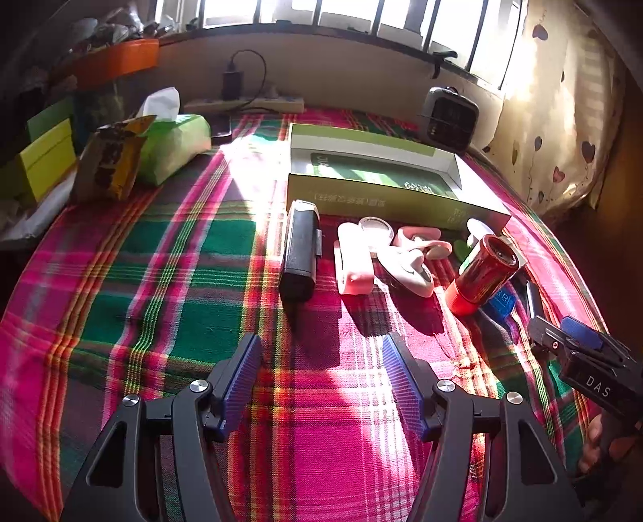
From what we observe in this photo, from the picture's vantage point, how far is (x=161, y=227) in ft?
0.557

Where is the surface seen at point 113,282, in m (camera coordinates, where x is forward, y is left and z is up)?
(0.130, 0.145, -0.007)

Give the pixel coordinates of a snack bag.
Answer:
(113,165)

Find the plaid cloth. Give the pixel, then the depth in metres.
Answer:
(173, 257), 0.152 metres

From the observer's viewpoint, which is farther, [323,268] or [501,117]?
[501,117]

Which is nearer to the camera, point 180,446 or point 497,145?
point 180,446

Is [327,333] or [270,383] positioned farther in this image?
[327,333]

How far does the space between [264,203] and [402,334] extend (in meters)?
0.151

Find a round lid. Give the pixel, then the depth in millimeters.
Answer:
[376, 229], 175 millimeters

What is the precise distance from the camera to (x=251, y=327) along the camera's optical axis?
13.1 centimetres

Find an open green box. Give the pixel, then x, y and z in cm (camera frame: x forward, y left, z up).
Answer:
(386, 177), at (26.6, -7.7, 11.2)

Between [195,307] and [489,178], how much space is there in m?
0.536

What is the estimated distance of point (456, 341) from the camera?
0.140 m

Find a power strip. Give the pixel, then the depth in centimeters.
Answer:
[287,104], 40.9 centimeters

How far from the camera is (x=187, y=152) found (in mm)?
219

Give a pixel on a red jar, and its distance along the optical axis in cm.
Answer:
[480,273], 12.8 cm

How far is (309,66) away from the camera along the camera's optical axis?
428 mm

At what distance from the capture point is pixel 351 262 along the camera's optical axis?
14.1 cm

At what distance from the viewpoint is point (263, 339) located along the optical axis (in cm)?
12.7

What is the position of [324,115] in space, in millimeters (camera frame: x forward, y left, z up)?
(436, -10, 324)

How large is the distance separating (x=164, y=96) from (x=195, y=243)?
17.8 centimetres

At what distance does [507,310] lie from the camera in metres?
0.148

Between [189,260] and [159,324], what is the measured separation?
0.051 meters
